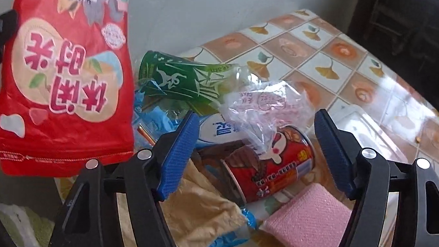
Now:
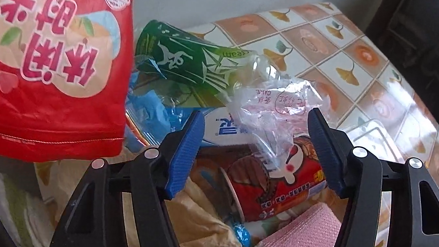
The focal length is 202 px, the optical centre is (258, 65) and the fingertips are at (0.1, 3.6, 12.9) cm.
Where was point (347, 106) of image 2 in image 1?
[329, 99]
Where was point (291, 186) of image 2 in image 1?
[278, 165]
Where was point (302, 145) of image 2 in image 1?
[285, 132]
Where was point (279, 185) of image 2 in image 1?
[268, 165]
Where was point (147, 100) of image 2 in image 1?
[154, 115]
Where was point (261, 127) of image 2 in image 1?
[247, 121]
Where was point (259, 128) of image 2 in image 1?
[245, 122]
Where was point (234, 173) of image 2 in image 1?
[231, 161]
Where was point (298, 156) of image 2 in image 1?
[281, 141]
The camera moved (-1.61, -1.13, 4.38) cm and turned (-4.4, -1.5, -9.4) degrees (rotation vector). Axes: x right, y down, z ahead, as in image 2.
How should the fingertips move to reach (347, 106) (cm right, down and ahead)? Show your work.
Match in image 1: (329, 99)
Lens distortion: too large to triangulate
Depth ~ 29.2 cm
Right of the camera ~ 14.1 cm
Down from the camera ~ 6.5 cm
From the fingertips = (right, down, depth) - fingertips = (14.1, 6.5, 29.2) - (0.1, 3.6, 12.9) = (14.0, 2.9, 16.3) cm
If I closed now, would that point be between the fingertips? no
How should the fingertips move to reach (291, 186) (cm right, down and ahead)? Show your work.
Match in image 1: (278, 165)
Lens distortion: too large to triangulate
Depth ~ 13.7 cm
Right of the camera ~ 2.6 cm
Down from the camera ~ 9.5 cm
From the fingertips = (right, down, depth) - fingertips = (2.6, 9.5, 13.7) - (0.1, 3.6, 12.9) = (2.5, 5.9, 0.8) cm
If I closed now, would that point be between the fingertips? no
